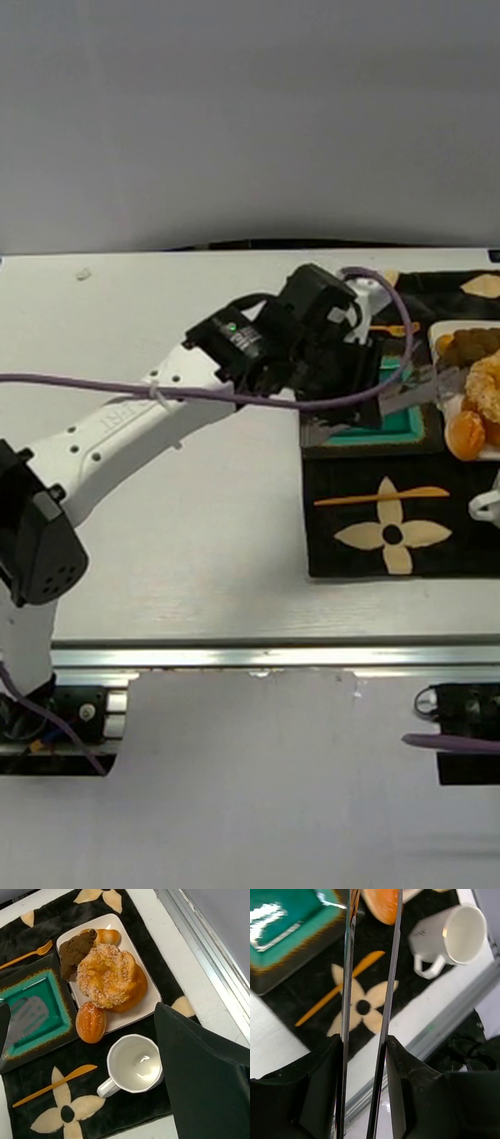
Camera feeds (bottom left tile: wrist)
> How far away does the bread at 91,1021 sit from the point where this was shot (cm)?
approximately 49.5 centimeters
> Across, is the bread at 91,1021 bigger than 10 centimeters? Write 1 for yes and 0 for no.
0
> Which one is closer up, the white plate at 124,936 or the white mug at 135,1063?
the white mug
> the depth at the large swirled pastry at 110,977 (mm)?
approximately 510 millimeters
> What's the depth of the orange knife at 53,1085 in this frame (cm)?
approximately 53.5 centimeters
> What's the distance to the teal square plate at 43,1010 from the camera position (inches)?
approximately 23.8 inches
